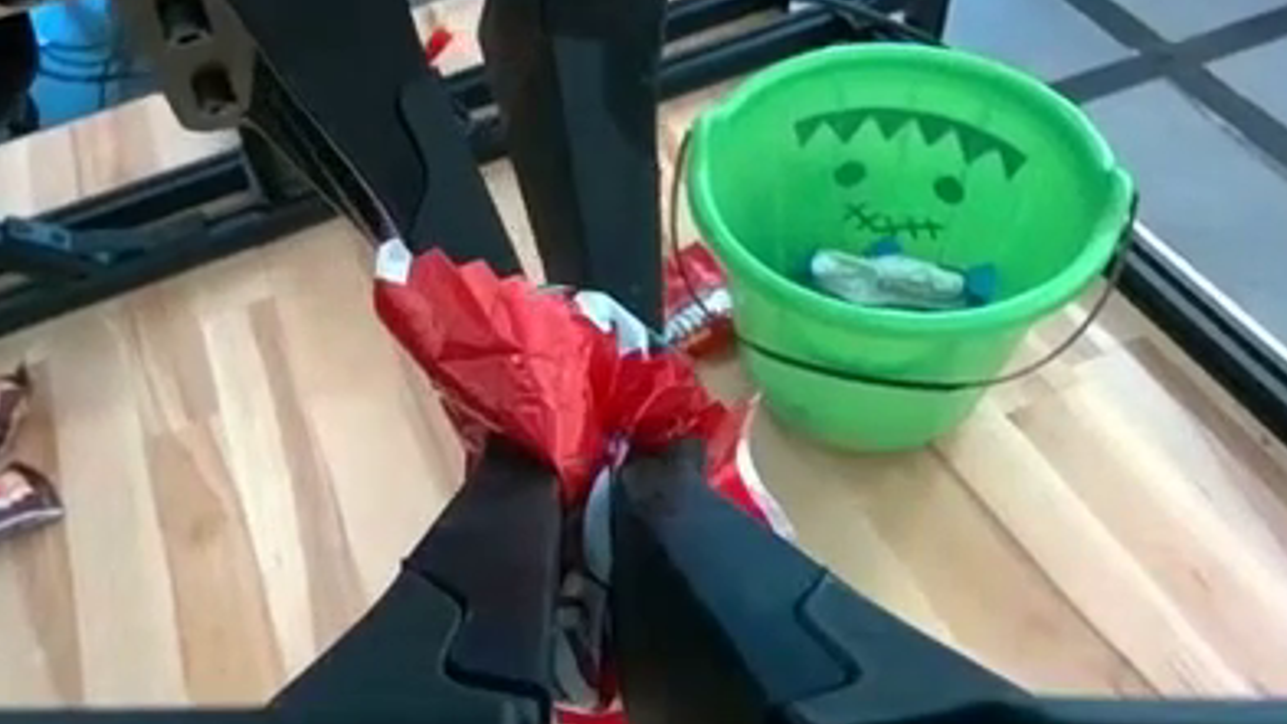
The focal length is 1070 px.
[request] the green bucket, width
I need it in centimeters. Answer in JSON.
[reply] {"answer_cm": 16.9}
